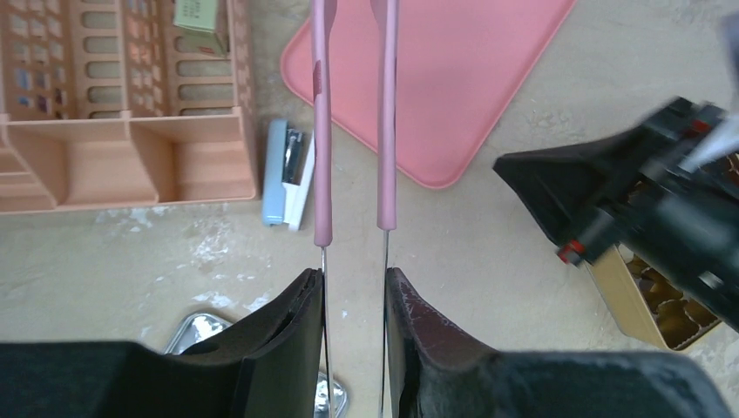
1. Let me know the depth of pixel (353,285). (Unit: cm) Tell me briefly.
The depth is 38.9 centimetres.
2. What's the depth to pixel (104,308), in cm? Tell me briefly.
Somewhere near 35.1 centimetres.
3. Quick one: pixel (698,163) nearer the lens than pixel (363,391)? Yes or no?
yes
4. Quick one: depth of pixel (356,64), in cm? Tell me briefly.
Around 39.1 centimetres.
5. What's the camera's distance to pixel (361,100), in cm? Tell me briefly.
I'd say 39.1 centimetres.
6. Is the separation between pixel (525,39) and the camera under 20 centimetres? Yes or no?
no
